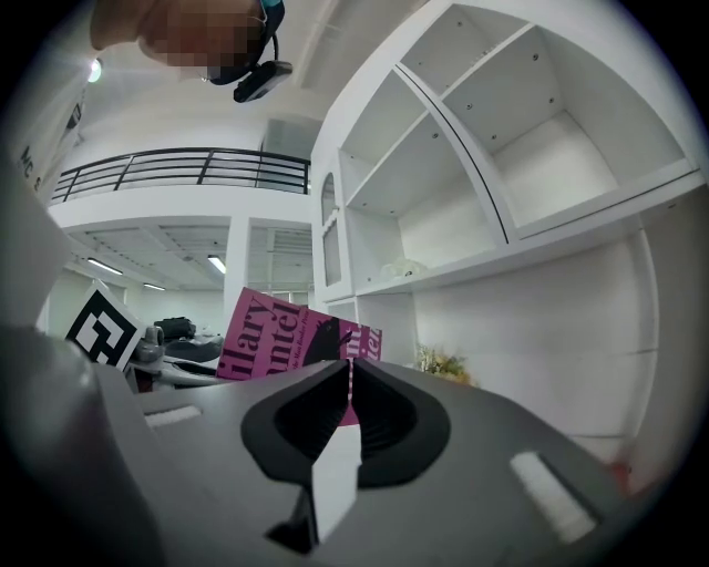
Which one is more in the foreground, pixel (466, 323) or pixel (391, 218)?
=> pixel (466, 323)
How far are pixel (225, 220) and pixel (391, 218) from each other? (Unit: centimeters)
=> 200.2
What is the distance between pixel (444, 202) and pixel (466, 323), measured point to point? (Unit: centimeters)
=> 37.9
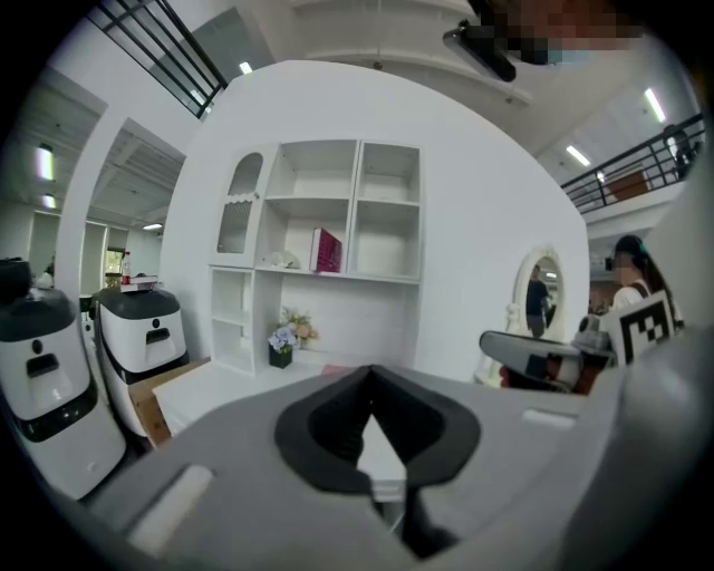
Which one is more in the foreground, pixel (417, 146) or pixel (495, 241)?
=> pixel (417, 146)
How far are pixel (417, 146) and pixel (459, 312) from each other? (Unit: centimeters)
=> 88.3
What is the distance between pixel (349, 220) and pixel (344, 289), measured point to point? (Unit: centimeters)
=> 37.7
